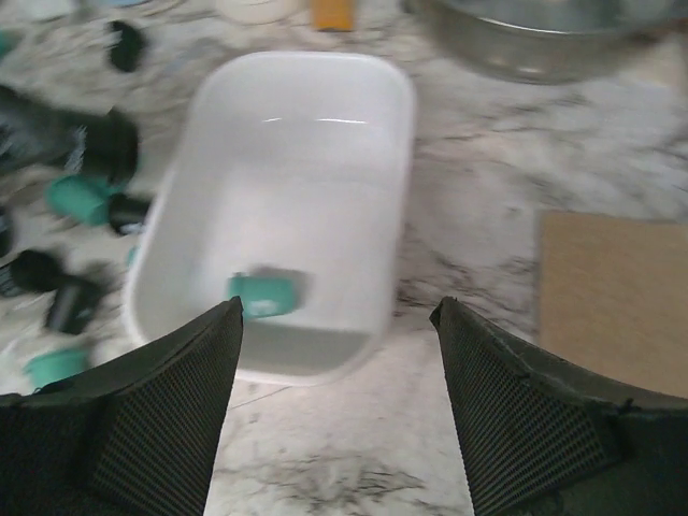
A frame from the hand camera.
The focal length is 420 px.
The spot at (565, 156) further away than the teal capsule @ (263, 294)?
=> Yes
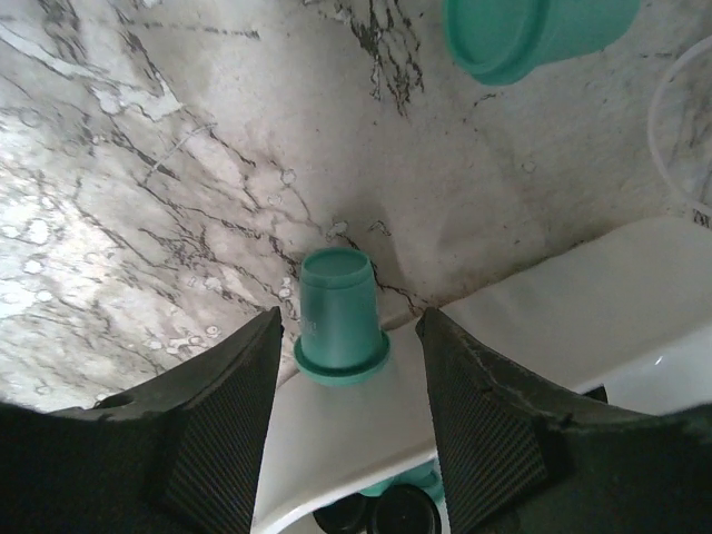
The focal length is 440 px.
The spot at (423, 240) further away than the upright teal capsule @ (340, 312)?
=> Yes
